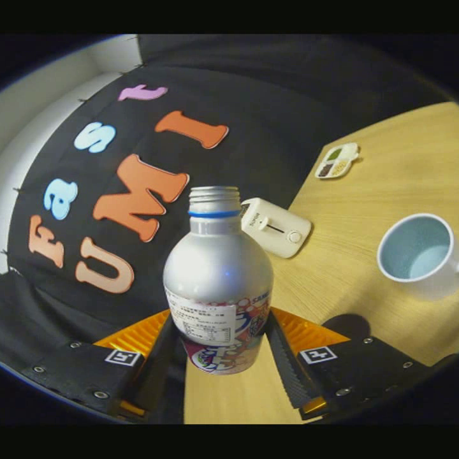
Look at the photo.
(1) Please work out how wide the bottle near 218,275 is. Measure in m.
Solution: ~0.058 meters
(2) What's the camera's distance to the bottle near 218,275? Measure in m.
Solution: ~0.094 meters
